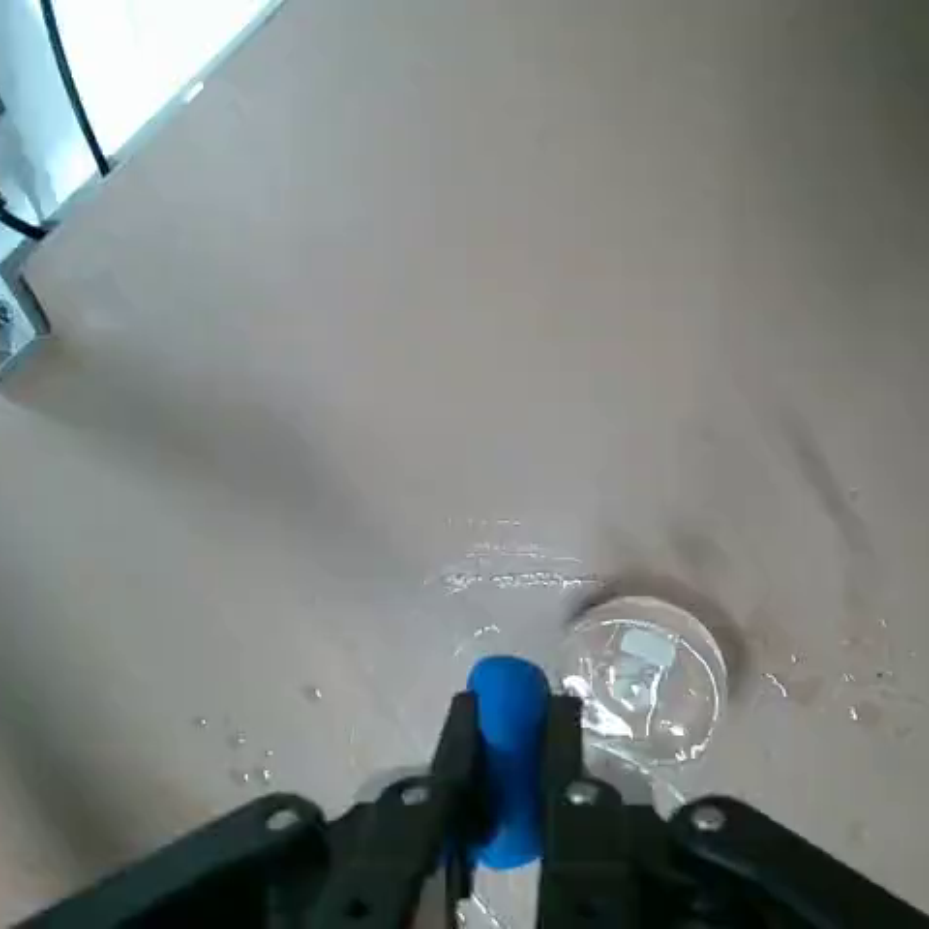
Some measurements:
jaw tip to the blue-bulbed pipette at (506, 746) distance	2 centimeters
